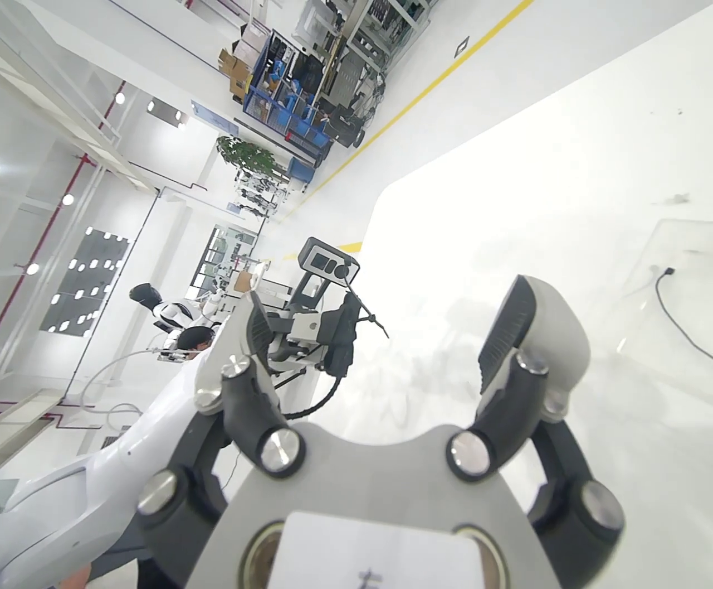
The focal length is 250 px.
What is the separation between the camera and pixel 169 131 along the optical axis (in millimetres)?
5185

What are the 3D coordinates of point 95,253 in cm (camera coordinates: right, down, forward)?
(-562.0, -43.8, 493.2)

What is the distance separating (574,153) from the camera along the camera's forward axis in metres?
0.261

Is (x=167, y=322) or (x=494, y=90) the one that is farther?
(x=167, y=322)

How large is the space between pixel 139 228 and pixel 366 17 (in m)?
5.854

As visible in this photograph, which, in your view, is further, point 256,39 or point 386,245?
point 256,39

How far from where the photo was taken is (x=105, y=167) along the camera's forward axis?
5.142 meters

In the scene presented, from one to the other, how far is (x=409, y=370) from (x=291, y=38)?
518.7cm

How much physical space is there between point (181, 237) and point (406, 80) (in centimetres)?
544.0

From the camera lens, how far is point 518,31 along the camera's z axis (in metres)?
1.510

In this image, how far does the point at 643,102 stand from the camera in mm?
223

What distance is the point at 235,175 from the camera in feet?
17.643

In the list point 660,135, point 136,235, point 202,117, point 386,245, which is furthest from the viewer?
point 136,235

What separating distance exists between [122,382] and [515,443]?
6.872 meters

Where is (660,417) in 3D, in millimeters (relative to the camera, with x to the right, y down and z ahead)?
(178, 89, 156)

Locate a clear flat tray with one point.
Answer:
(676, 246)

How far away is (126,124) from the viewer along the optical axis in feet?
16.174

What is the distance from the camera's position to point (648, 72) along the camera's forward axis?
0.742 feet
